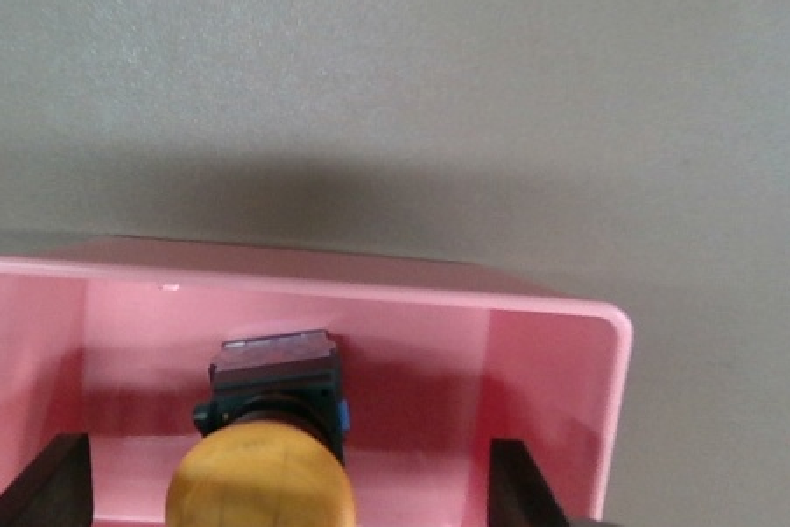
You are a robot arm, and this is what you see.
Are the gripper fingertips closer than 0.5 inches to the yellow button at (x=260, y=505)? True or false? false
